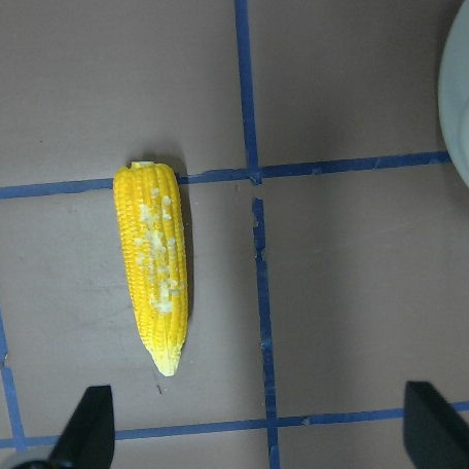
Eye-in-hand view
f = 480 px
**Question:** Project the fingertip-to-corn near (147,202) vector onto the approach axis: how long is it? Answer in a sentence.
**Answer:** The approach-axis offset between the TCP and the corn is 8.2 inches.

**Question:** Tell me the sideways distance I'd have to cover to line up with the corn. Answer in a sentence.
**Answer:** The lateral move that lines the hand up with the corn is 2.6 inches to the left.

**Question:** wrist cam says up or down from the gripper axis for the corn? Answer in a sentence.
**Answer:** The gripper, to aim squarely at the corn, must move in the image up.

